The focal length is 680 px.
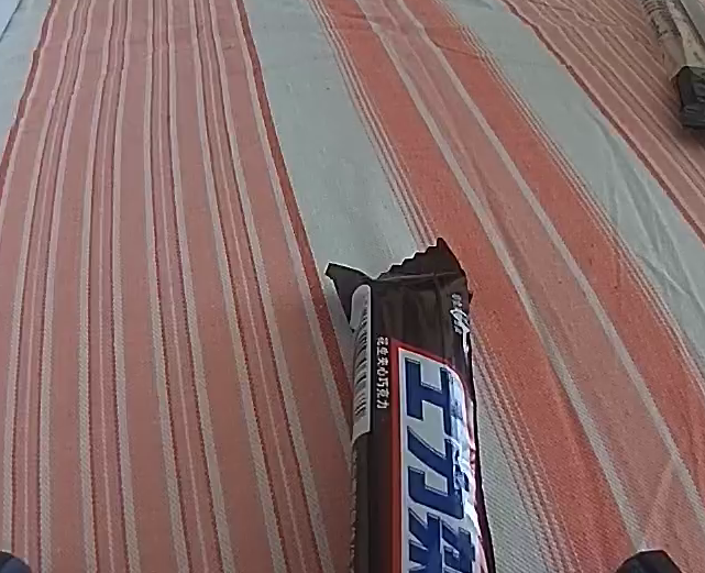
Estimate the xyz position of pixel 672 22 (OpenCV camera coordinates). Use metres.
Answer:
(0.131, -0.111, 0.242)

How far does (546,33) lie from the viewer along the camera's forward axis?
9.71 inches

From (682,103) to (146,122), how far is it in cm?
17.4

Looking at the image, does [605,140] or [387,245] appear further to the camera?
[605,140]

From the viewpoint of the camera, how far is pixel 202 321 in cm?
14.5

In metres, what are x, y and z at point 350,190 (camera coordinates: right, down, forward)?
(0.000, -0.025, 0.175)

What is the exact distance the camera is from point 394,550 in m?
0.093

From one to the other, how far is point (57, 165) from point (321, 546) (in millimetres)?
134

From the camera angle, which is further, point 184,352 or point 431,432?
point 184,352

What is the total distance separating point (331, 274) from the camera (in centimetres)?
14.7

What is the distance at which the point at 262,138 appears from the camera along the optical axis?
191 millimetres

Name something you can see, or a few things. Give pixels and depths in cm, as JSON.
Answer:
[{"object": "chocolate bar", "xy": [420, 543], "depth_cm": 9.3}, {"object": "long dark snack stick", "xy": [694, 46], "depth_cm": 22.7}, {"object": "striped bench", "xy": [146, 156], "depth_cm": 18.5}]

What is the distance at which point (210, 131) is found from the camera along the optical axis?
0.193 m

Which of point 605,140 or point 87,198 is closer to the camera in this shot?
point 87,198

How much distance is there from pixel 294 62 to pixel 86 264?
0.348 feet

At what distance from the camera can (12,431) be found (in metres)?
0.124

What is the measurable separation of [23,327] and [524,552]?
117mm

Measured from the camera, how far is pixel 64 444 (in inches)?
4.85
